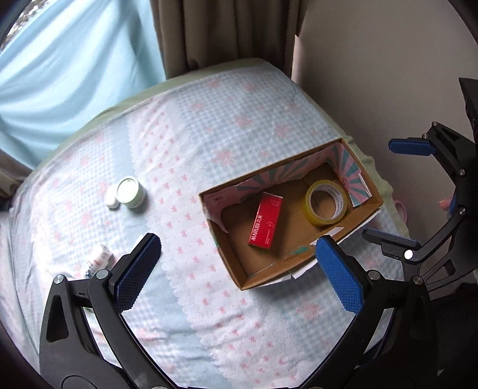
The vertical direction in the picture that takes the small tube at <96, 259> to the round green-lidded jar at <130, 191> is up.
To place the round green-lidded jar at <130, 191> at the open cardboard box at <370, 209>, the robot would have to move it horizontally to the right in the image.
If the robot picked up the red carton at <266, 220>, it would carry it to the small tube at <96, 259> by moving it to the left in the frame.
